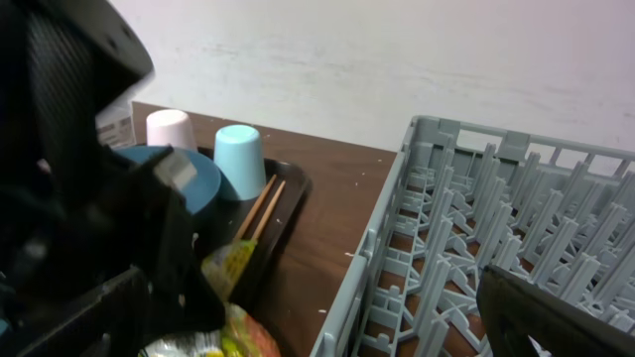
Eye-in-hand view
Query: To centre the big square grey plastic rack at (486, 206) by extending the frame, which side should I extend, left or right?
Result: Right.
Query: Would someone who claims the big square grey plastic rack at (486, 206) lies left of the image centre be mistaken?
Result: Yes.
